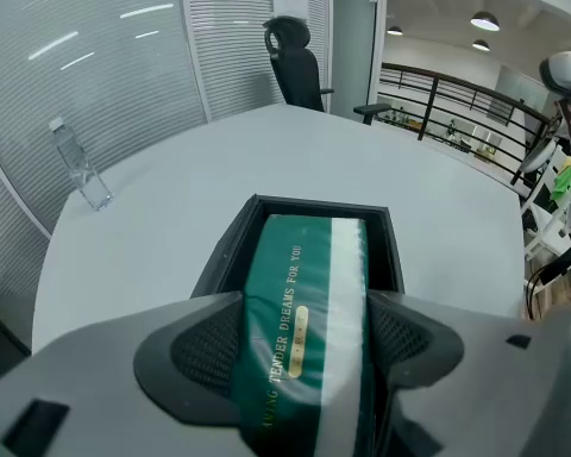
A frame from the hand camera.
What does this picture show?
A gripper is at a green and white plastic-wrapped pack over a black container on a white table, in an office-like room.
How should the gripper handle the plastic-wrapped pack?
Hold it gently by its sides so the soft wrapping isn't crushed or torn.
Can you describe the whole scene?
A white table fills much of the view, with a clear bottle on its left side and a black container in the middle. A gripper reaches in from the bottom, with a green and white pack between its fingers. Behind the table are a black office chair, slatted blinds and a dark railing overlooking another area.
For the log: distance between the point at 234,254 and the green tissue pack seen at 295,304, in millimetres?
59
